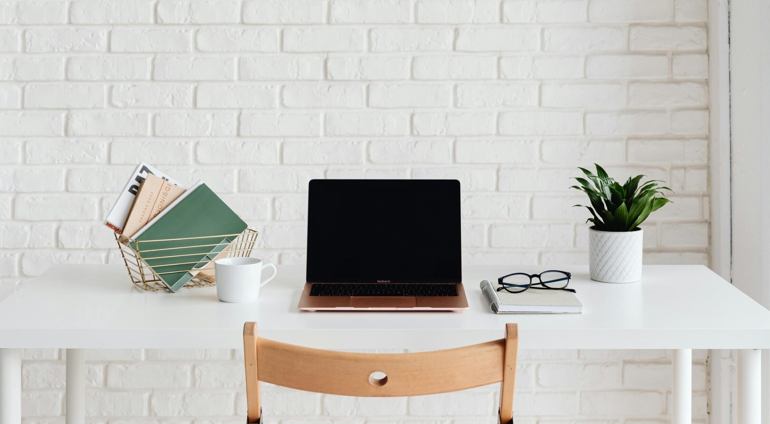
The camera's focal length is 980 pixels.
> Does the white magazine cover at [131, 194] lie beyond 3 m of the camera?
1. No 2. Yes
1.
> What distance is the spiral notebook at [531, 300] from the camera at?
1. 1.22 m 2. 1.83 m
2.
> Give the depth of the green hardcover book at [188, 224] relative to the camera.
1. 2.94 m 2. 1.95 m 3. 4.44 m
2.
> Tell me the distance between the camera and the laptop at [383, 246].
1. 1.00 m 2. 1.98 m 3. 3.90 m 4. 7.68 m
2.
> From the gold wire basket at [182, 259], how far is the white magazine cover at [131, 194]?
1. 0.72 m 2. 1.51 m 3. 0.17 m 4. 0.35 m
3.
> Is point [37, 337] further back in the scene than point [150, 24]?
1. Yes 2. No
2.
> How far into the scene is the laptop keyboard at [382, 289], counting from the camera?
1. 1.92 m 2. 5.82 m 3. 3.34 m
1.
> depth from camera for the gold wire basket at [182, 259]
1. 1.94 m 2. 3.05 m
1.
